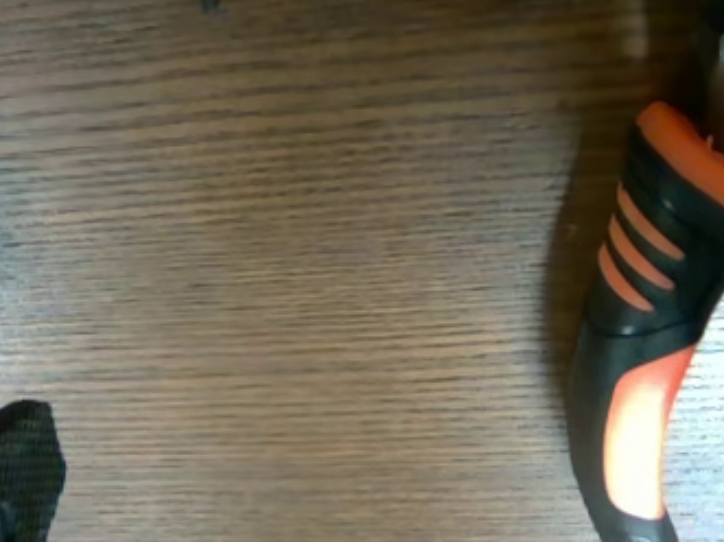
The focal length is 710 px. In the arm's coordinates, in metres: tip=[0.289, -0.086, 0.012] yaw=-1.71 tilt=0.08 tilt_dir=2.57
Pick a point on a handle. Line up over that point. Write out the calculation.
Handle: pixel (696, 213)
Spot straight below the gripper: (405, 325)
Error right in the picture ≈ 0.034 m
Error up in the picture ≈ 0.033 m
Picture right, in the arm's axes = (cos(yaw), sin(yaw)) = (cos(-1.71), sin(-1.71)) = (-0.139, -0.990)
Picture up, in the arm's axes = (-sin(yaw), cos(yaw)) = (0.990, -0.139)
Move = error right · picture right + error up · picture up = 0.034 · (-0.139, -0.990) + 0.033 · (0.990, -0.139) = (0.028, -0.038) m
Target = tip + move = (0.289, -0.086) + (0.028, -0.038) = (0.317, -0.124) m
Length of the move = √(0.028² + (-0.038)²) = 0.047 m
Lined up before moving (within 0.02 m)? 0.047 ≥ 0.02, so no
